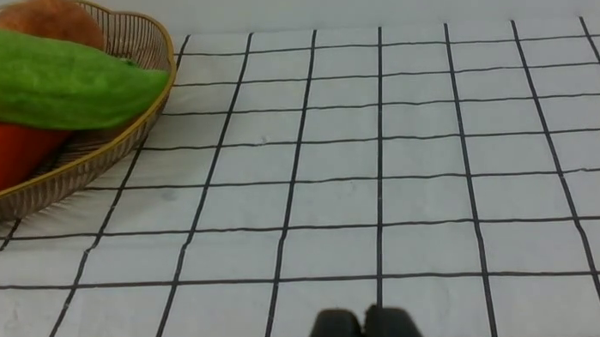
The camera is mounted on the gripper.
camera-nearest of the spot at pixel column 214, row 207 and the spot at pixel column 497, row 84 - the spot at pixel column 214, row 207
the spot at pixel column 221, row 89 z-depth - 53.5 cm
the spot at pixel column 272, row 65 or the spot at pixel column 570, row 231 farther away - the spot at pixel column 272, row 65
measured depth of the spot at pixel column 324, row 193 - 42.6 cm
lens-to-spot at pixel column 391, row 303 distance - 35.2 cm
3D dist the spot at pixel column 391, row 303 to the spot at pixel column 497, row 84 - 21.5 cm
